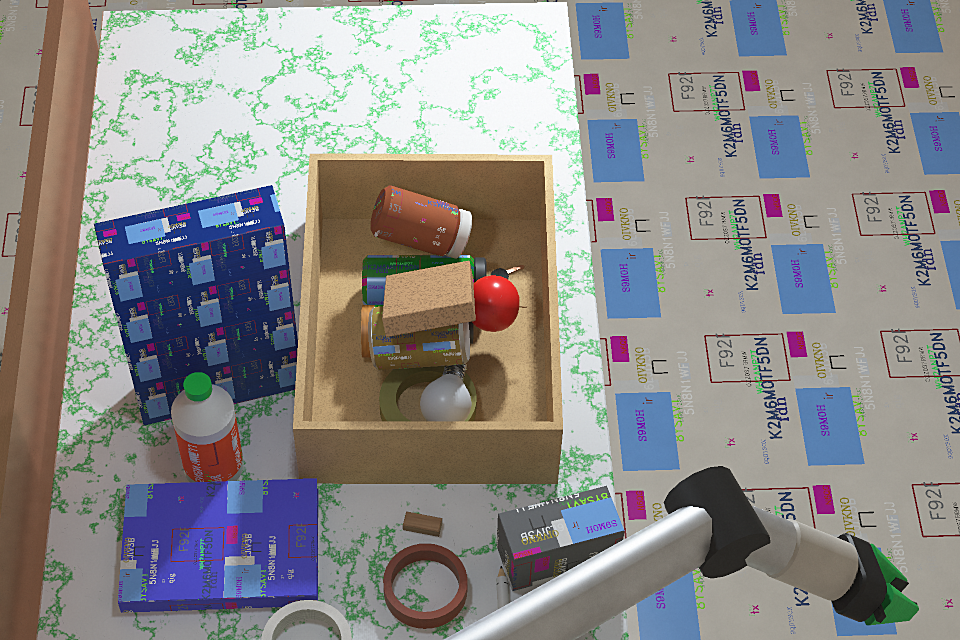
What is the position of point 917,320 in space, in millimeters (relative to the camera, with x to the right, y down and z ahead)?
(794, 1, 3318)

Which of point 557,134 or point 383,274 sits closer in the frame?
point 383,274

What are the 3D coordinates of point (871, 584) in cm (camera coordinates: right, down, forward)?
(35.8, 24.2, 167.0)

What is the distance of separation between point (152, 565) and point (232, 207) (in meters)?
0.413

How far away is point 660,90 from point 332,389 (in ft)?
5.334

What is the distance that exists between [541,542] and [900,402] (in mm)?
1394

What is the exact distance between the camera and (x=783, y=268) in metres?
3.382

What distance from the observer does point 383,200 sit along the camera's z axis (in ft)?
7.157

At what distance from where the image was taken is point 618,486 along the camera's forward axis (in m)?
3.108

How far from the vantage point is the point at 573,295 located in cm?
228.6

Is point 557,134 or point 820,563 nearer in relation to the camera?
point 820,563

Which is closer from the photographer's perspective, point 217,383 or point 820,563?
point 820,563

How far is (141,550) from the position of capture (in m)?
2.041

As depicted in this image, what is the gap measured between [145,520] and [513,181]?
0.621 meters

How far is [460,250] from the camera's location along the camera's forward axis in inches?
86.82

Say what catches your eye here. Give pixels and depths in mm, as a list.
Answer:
- jar (420, 222): 2180 mm

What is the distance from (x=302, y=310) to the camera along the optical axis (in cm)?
211.9

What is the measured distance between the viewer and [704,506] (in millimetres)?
1628
